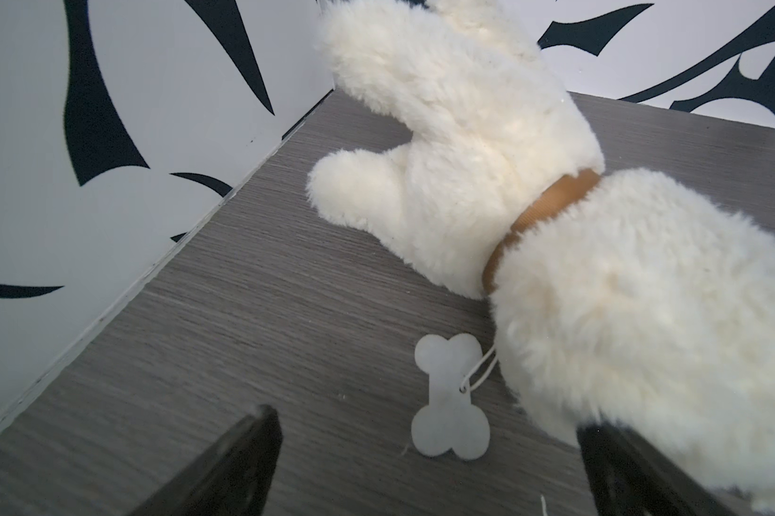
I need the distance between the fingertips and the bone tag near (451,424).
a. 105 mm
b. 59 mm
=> b. 59 mm
